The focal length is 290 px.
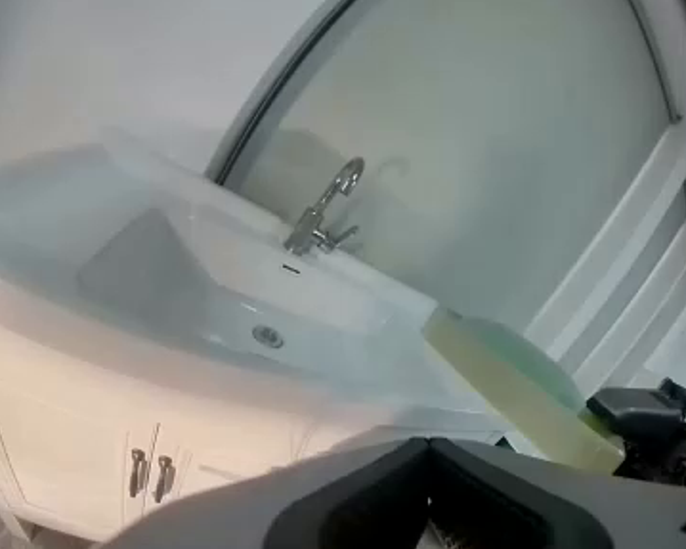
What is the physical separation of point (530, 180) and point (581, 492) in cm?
119.5

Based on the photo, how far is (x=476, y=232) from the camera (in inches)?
39.27

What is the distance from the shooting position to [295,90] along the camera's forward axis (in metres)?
0.731

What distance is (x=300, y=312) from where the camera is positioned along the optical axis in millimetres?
696

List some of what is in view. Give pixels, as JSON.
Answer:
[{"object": "dish", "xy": [520, 385]}, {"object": "sink", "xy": [23, 222]}]

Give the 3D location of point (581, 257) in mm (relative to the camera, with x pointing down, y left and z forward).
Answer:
(-115, -1219, 1164)

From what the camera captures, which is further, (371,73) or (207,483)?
(371,73)

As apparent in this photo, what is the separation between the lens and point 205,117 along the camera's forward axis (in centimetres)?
59.3

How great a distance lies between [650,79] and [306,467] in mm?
2022

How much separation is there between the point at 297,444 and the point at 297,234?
45.3 centimetres

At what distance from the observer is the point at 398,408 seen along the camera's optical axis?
1.184ft

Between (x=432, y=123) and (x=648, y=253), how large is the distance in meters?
1.957

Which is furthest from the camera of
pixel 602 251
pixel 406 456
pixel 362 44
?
pixel 602 251

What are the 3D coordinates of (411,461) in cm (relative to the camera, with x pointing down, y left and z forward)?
(6.3, -2.0, 8.3)

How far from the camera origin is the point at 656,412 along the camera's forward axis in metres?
0.092

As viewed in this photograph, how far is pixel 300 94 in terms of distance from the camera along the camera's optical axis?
0.737 m

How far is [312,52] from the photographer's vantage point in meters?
0.696

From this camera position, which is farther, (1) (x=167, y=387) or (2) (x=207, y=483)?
(2) (x=207, y=483)
